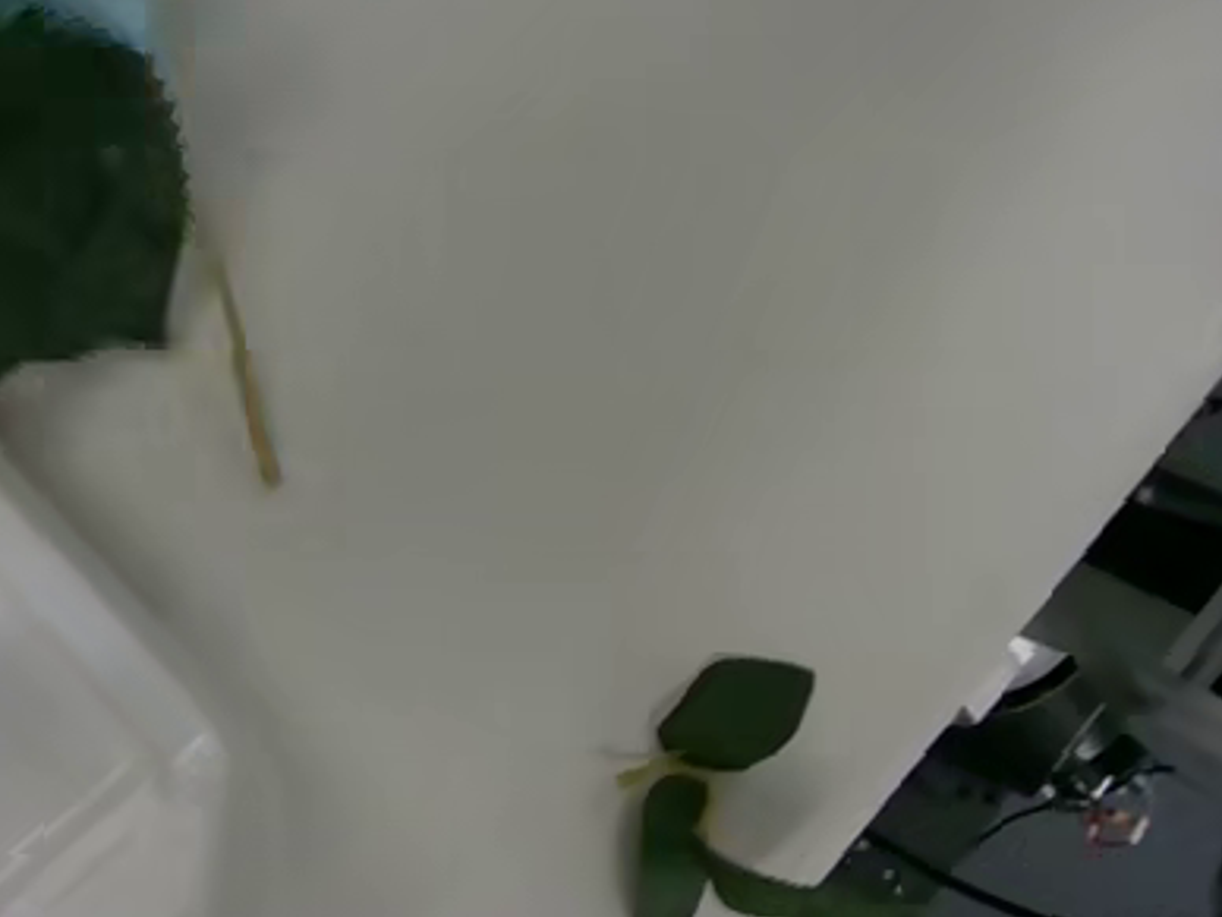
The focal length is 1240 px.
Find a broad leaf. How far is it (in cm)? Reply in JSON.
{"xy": [725, 710], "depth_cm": 37.2}
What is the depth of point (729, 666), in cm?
38.0
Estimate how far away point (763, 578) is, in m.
0.39
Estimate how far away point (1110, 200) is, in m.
0.44
